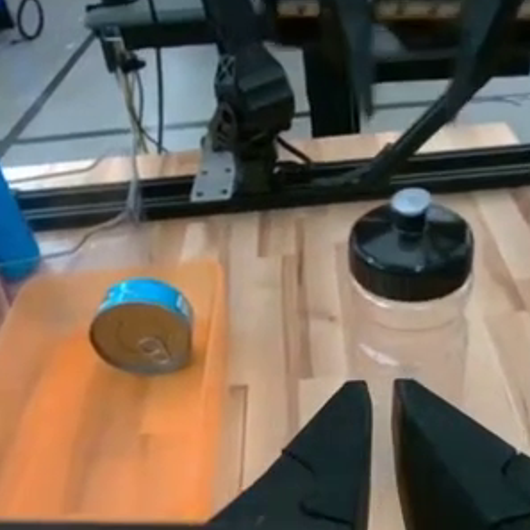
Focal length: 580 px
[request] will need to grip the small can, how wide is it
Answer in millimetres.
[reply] Something like 82 millimeters.
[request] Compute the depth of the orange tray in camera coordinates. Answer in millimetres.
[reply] 471 millimeters, roughly.
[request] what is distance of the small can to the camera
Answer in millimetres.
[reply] Close to 483 millimeters.
